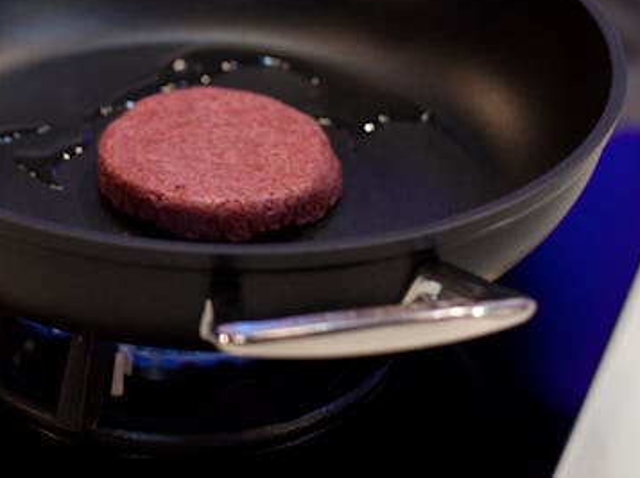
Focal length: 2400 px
[request] How far are the ground meat patty near (217, 163) and the gas burner near (147, 387) from each other?
[reply] ~8.8 cm.
[request] Tell me the distance between the camera and the gas burner.
[reply] ~83.5 cm.
[request] How far are point (538, 276) and point (83, 70) from each other?
[reply] ~21.1 cm.
[request] How far away from the viewer does the ground meat patty near (217, 163) sit?
[reply] ~87.1 cm.
[request] Tell me the distance between the camera and point (639, 289).
[reply] ~92.7 cm.
[request] Checking: how far is point (153, 199) from my camera right now?
[reply] ~86.2 cm.
[request] how far is it point (639, 289) to point (153, 199)
[reply] ~20.3 cm.
